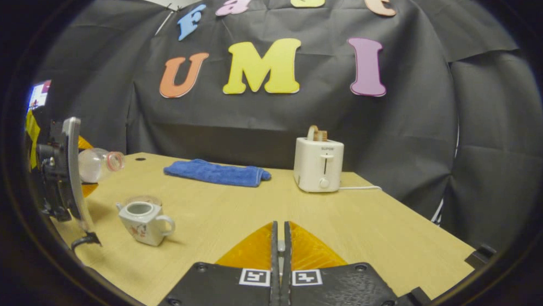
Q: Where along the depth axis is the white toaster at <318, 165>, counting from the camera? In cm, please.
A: about 48.3 cm
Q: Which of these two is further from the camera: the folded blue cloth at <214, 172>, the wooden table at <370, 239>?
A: the folded blue cloth
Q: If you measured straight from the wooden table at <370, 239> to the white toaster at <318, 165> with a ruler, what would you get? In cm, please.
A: about 28.1 cm
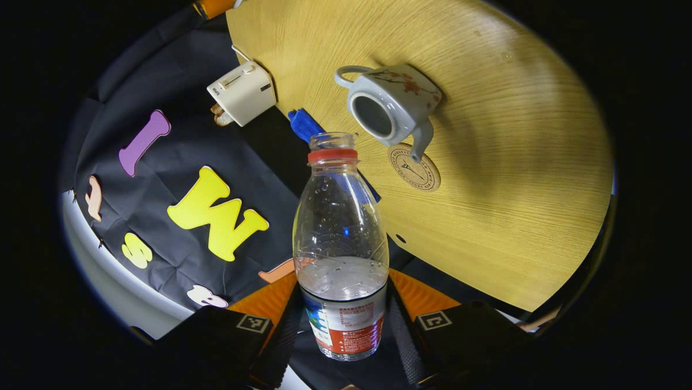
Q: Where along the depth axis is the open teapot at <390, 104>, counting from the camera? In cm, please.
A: about 11.0 cm
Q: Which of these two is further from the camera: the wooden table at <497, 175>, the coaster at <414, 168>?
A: the coaster
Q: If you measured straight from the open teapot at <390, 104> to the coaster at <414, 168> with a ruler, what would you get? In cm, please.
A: about 17.0 cm
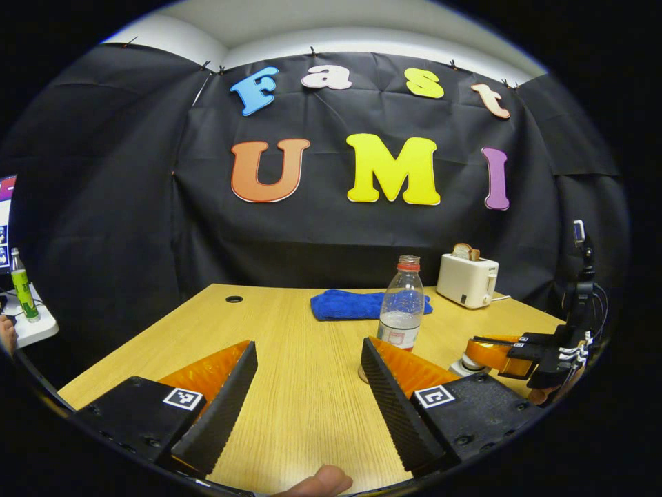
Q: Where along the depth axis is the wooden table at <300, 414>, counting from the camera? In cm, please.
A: about 19.3 cm
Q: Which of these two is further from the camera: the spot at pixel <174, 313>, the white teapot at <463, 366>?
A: the spot at pixel <174, 313>
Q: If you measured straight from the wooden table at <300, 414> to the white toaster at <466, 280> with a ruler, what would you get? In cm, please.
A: about 60.7 cm
